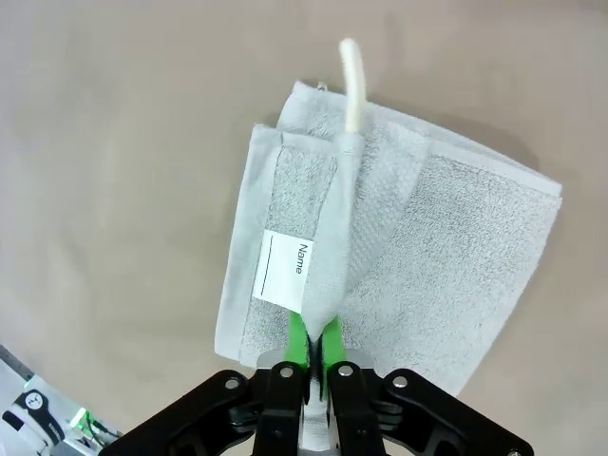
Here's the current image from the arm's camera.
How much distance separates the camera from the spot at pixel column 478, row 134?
0.166 meters
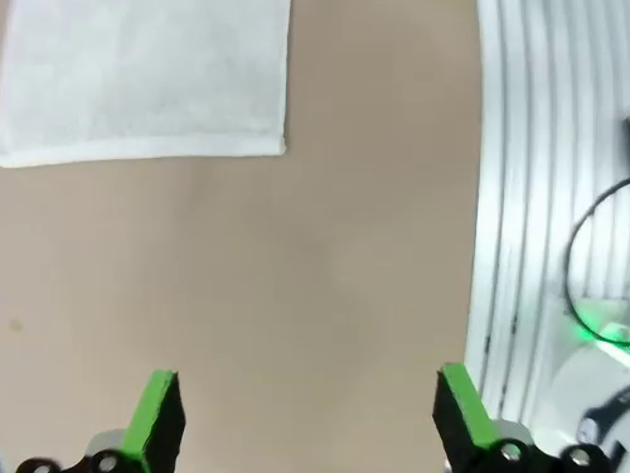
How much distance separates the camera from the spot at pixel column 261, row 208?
0.393 meters
